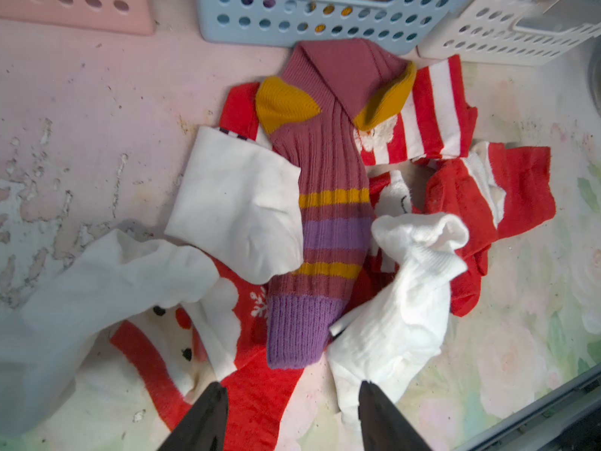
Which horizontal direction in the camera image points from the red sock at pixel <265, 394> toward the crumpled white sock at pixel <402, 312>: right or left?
right
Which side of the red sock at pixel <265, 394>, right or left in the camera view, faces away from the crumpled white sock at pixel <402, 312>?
left
